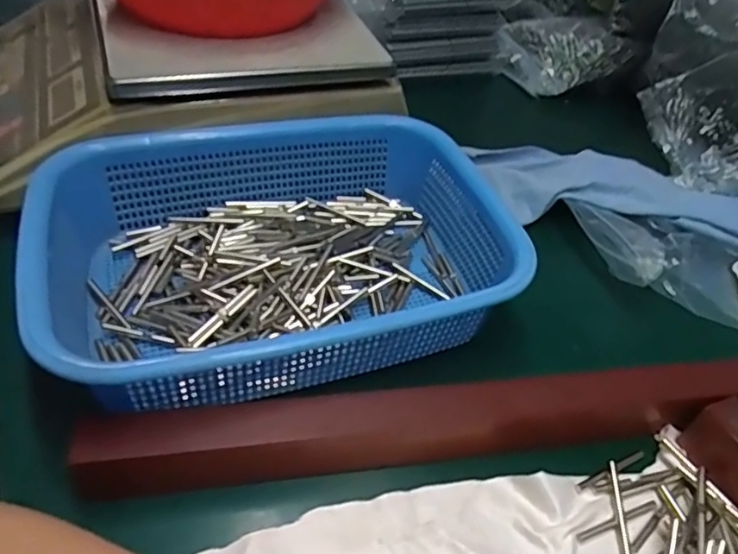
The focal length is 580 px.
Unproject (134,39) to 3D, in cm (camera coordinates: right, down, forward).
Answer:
(-16.3, -16.5, 41.1)

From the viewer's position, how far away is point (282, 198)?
1.519 ft

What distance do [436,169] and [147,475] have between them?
0.947 ft

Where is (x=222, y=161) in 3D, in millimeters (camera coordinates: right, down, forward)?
(-105, -83, 422)

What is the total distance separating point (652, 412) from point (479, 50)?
466 mm

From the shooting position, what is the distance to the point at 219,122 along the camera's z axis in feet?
1.349

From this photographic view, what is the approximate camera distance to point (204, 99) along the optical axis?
401 mm

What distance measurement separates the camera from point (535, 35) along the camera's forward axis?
678 millimetres

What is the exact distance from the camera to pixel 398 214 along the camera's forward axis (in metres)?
0.465

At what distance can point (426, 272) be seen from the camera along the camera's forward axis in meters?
0.435

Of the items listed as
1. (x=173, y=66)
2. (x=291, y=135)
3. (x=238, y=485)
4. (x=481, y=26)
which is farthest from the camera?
(x=481, y=26)

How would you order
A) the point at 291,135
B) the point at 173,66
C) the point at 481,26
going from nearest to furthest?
the point at 173,66
the point at 291,135
the point at 481,26

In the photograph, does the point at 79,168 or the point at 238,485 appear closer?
the point at 238,485

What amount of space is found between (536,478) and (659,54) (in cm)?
50.8

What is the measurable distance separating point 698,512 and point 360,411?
0.188m

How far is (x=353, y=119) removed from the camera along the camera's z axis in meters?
0.443

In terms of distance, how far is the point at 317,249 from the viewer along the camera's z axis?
42.1 cm

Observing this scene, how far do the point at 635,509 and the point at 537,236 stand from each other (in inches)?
9.38

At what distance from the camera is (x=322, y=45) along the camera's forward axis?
43.3 cm

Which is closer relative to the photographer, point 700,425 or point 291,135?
point 700,425

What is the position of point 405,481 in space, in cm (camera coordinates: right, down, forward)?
(2.0, 11.3, 31.8)

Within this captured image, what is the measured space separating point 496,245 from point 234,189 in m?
0.201

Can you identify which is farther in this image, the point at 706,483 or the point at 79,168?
the point at 79,168
